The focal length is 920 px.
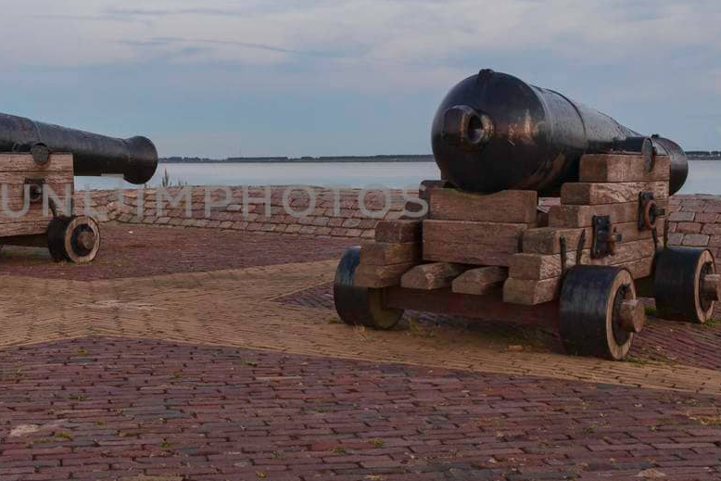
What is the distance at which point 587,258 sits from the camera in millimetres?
7717

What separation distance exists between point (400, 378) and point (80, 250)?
26.1 ft

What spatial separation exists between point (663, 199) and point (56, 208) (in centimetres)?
798

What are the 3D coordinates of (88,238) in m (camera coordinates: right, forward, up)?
(-3.93, 12.90, 0.02)

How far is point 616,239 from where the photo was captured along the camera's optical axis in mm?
8145

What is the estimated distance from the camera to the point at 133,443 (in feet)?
14.4

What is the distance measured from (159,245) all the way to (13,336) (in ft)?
29.0

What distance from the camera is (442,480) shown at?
4.10 m

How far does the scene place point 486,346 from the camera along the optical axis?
25.0ft

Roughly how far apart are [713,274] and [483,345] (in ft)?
8.83

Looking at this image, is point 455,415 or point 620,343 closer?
point 455,415

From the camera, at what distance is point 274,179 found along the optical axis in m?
38.7

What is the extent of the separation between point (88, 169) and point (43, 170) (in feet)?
4.99

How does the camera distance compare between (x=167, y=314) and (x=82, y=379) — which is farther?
(x=167, y=314)

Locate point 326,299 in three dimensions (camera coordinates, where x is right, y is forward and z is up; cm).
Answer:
(-38, 978, -62)

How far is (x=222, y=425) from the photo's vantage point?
4.78 m

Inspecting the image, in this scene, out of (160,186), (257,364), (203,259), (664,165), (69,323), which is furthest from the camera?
(160,186)

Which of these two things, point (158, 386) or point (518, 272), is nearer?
point (158, 386)

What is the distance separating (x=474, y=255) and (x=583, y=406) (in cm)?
226

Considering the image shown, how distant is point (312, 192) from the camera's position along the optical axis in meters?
18.8

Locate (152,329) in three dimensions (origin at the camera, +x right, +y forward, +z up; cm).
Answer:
(-175, 761, -75)

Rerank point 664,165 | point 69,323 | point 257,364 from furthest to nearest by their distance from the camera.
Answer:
point 664,165
point 69,323
point 257,364

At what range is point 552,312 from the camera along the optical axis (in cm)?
747
